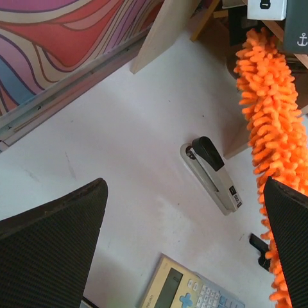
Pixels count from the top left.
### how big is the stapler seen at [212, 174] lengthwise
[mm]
144

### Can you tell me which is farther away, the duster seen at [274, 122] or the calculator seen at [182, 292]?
calculator

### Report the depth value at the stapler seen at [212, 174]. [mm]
442

